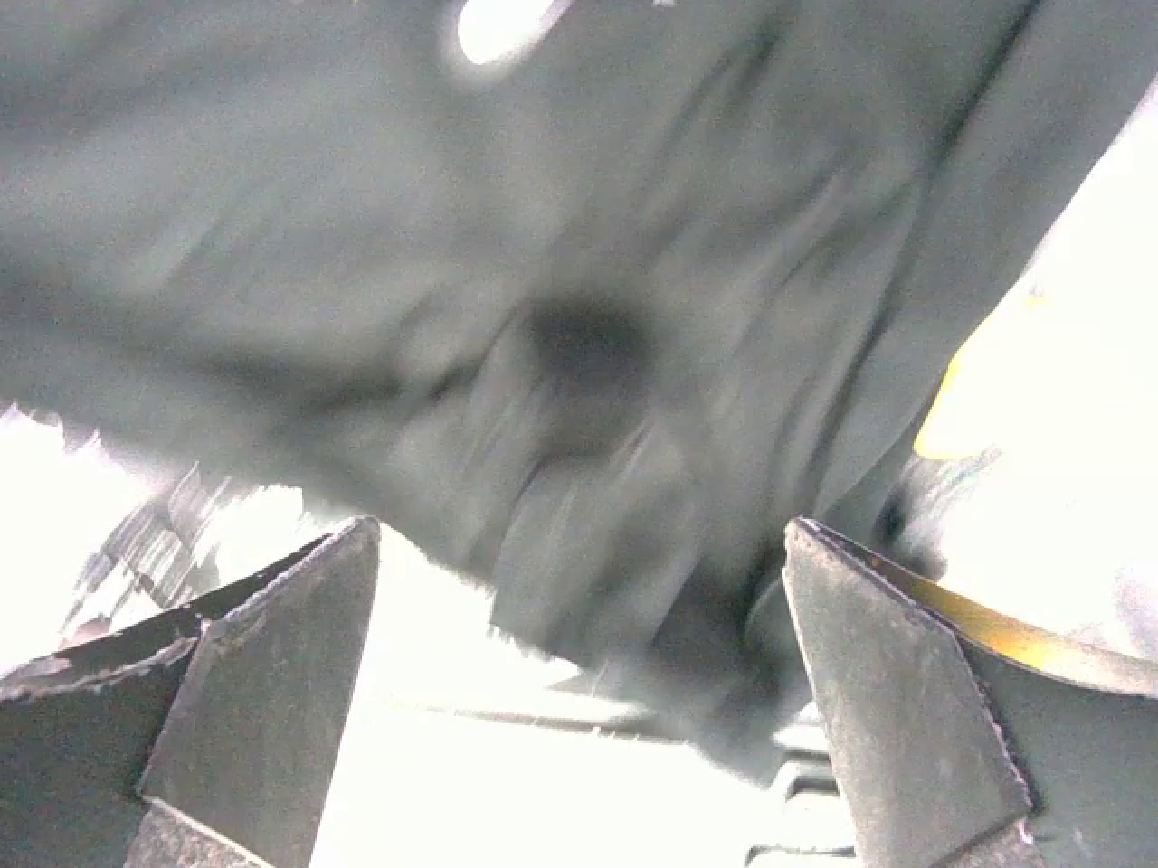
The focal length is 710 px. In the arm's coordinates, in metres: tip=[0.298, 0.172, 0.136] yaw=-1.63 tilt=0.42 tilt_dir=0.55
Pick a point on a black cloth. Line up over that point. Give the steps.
Black cloth: pixel (608, 308)
Going straight down, the gripper lands at: (665, 325)
Gap right in the image ≈ -0.021 m
Gap up in the image ≈ 0.005 m
Image right, in the arm's axes = (cos(yaw), sin(yaw)) = (cos(-1.63), sin(-1.63)) = (-0.059, -0.998)
Image up, in the arm's axes = (-sin(yaw), cos(yaw)) = (0.998, -0.059)
Move = gap right · image right + gap up · image up = -0.021 · (-0.059, -0.998) + 0.005 · (0.998, -0.059) = (0.006, 0.021) m
Goal = tip + move = (0.298, 0.172) + (0.006, 0.021) = (0.304, 0.193) m
Distance to move = √(0.006² + 0.021²) = 0.022 m
Lined up already (within 0.02 m)? 0.022 ≥ 0.02, so no
